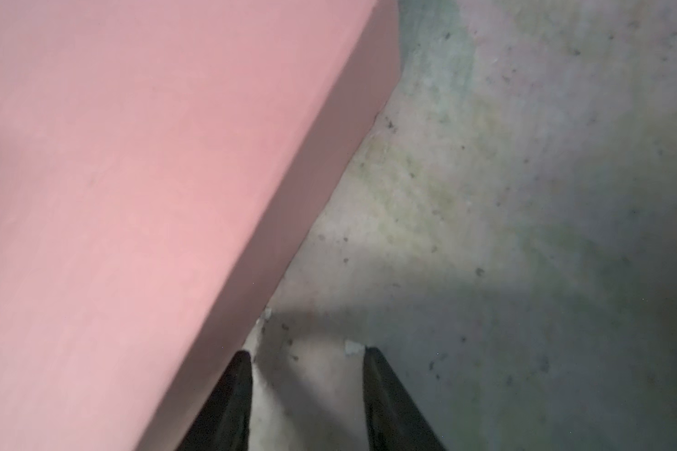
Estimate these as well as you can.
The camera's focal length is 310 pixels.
Required end-effector translation to the finished pink box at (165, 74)? Left: 0.032 meters, up: 0.077 meters, forward: 0.017 meters.
